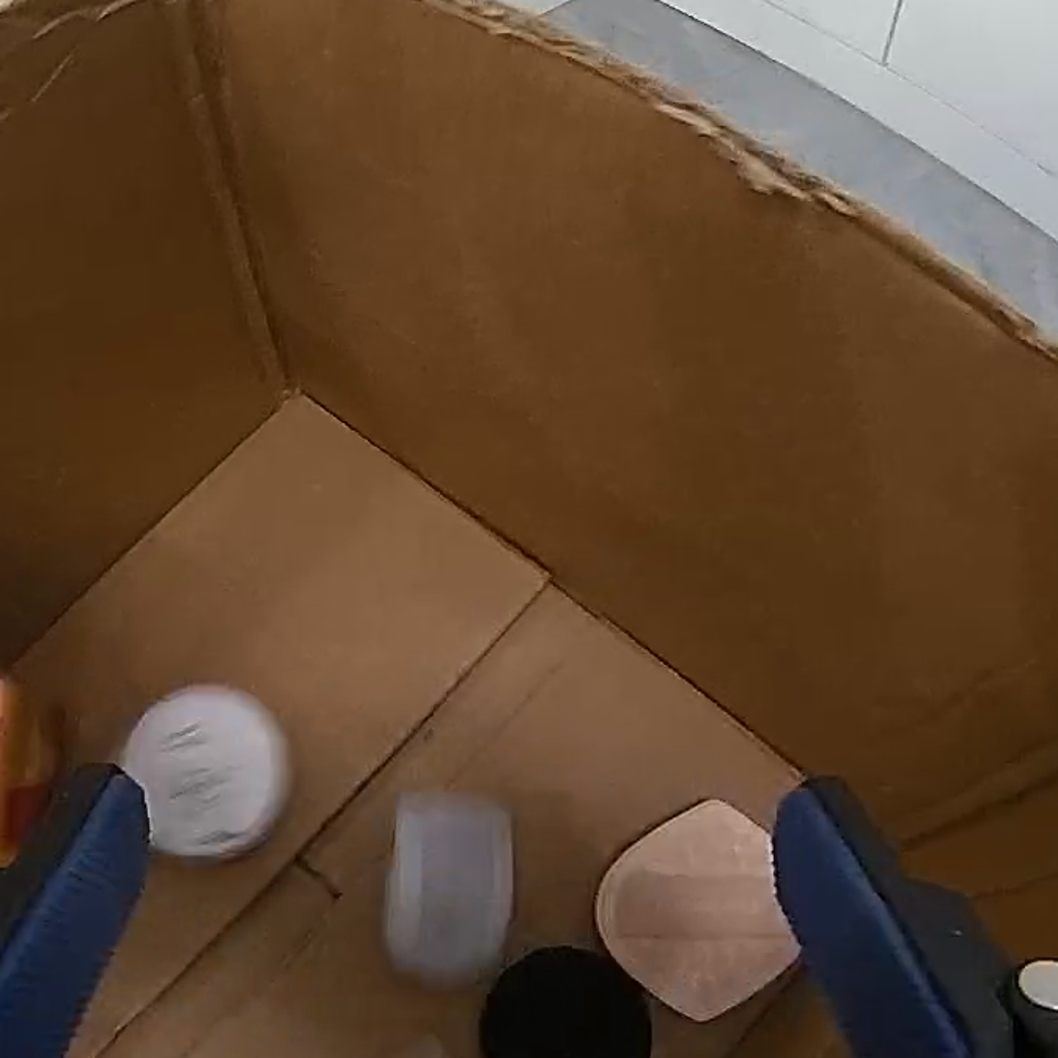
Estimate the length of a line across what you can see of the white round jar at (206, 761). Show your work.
Actual size ~ 5.1 cm
Endpoints: (179, 689), (242, 855)
Size in pixels = sqrt((242 - 179)**2 + (855 - 689)**2) = 178 px
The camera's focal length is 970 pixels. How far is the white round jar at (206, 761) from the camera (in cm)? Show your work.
Depth = focal length * actual size / size in pixels = 970 * 5.1 / 178 = 27.8 cm
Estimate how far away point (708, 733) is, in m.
0.32
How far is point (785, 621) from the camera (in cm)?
24.8
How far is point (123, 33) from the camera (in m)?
0.21
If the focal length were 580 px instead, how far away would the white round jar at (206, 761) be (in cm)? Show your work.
Depth = focal length * actual size / size in pixels = 580 * 5.1 / 178 = 16.6 cm
